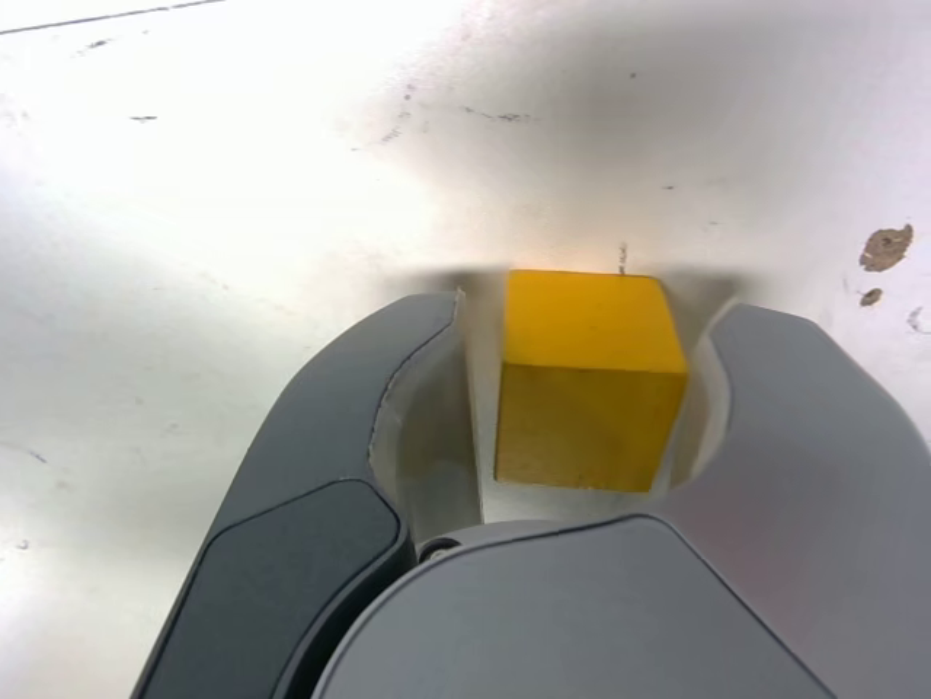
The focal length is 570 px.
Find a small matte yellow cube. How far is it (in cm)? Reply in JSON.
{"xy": [592, 372], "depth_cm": 11.4}
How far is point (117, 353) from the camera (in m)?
0.18
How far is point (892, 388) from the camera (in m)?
0.17
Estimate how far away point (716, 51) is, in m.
0.12
